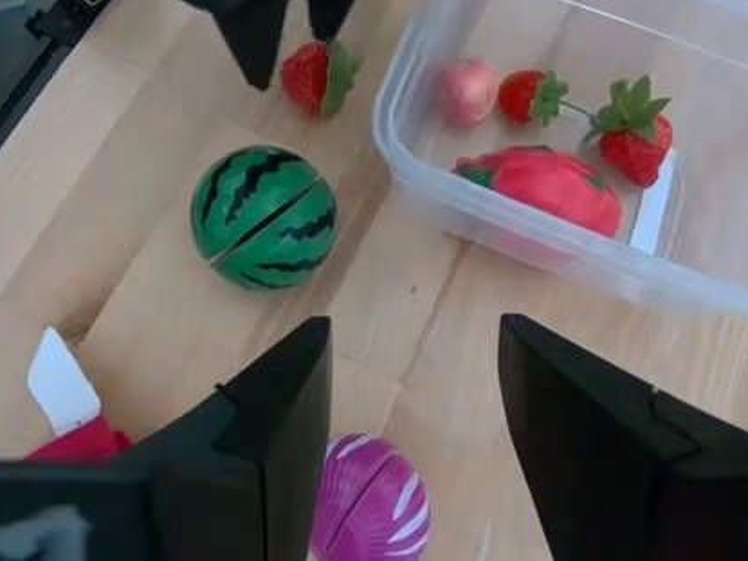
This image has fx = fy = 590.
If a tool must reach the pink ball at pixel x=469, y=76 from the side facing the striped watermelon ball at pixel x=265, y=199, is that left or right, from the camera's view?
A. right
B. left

B

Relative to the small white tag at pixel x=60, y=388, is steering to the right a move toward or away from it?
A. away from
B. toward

A

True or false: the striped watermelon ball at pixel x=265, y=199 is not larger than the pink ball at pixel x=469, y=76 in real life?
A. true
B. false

B

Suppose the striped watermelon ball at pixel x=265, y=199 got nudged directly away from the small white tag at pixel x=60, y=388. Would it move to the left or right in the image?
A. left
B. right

B

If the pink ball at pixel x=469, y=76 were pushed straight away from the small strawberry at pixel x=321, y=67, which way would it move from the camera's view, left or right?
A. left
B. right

B

